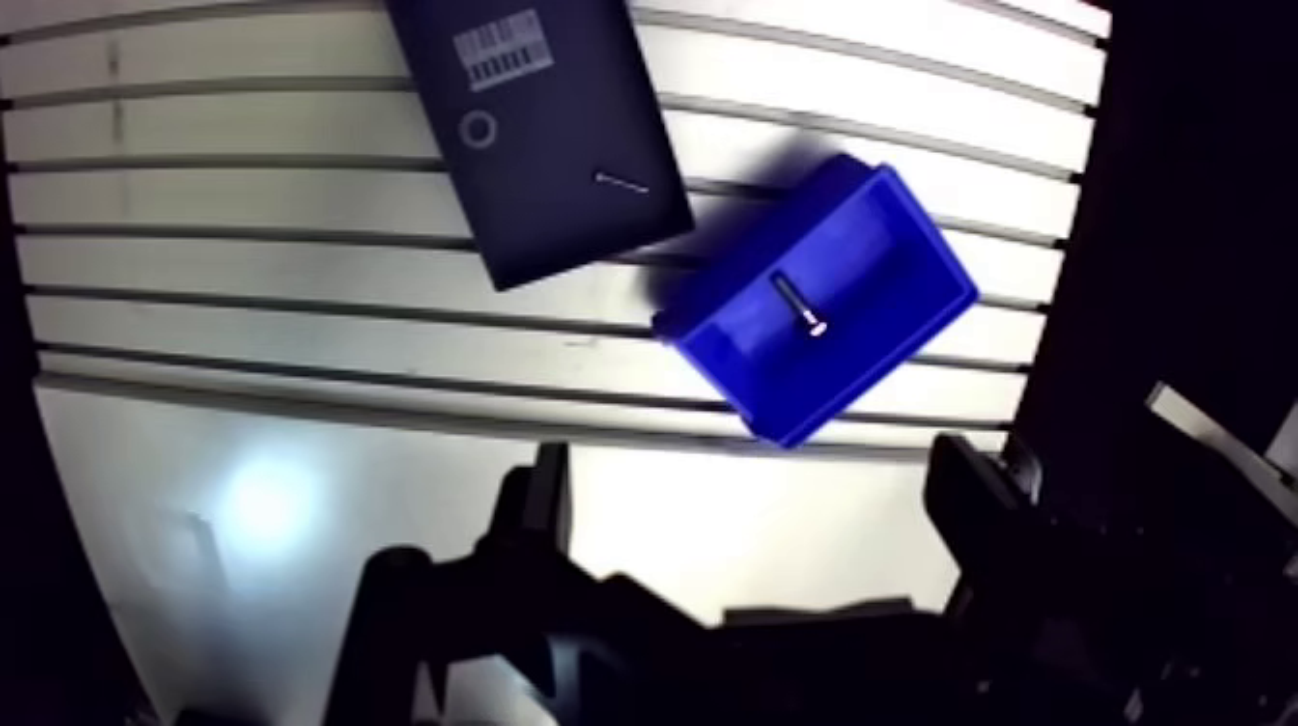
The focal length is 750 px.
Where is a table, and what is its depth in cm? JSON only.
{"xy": [290, 387], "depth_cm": 49.9}
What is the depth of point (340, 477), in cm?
51.8
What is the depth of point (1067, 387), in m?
1.620
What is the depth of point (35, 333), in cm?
46.9
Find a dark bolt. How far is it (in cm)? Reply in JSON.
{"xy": [800, 309], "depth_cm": 46.6}
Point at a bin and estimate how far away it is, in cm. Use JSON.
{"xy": [734, 367], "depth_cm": 47.8}
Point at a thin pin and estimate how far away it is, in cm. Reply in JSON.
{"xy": [620, 182], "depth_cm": 42.9}
